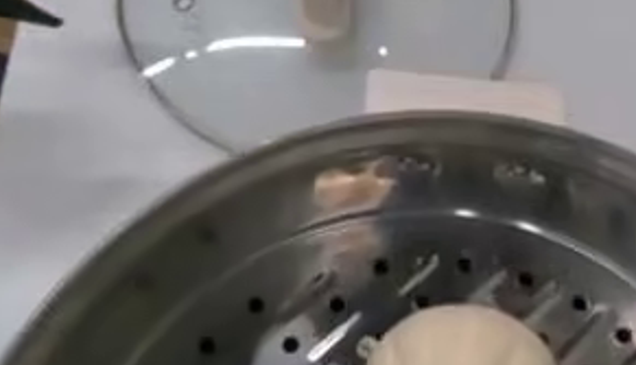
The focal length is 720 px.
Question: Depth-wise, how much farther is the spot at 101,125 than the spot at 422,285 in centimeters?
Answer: About 22.2 centimeters.

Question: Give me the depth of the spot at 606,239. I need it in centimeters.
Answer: The camera is 26.2 centimeters from the spot at 606,239.

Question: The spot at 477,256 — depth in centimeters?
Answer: 28.1 centimeters.

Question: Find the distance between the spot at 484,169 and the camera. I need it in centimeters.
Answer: The depth is 27.2 centimeters.

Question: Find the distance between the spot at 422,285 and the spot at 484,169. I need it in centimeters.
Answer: ~5.3 centimeters

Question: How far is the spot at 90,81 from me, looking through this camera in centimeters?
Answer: That's 52.2 centimeters.

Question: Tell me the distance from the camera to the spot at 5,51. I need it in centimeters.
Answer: 141.2 centimeters, roughly.

